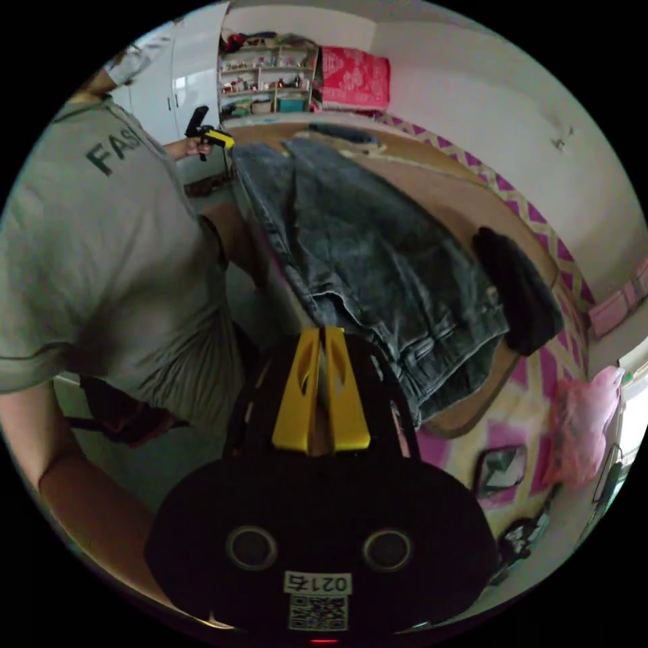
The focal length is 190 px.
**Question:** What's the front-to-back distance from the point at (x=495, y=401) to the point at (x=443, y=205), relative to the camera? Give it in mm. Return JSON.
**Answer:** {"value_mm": 209}

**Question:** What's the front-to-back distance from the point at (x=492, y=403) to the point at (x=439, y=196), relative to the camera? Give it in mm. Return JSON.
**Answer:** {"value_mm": 242}

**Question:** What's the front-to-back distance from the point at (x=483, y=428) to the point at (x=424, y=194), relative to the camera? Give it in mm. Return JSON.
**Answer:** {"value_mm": 240}

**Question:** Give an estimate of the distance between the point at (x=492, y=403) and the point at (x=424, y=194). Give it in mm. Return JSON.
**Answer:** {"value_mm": 671}

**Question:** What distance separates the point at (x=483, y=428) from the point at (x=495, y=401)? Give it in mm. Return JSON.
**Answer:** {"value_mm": 68}

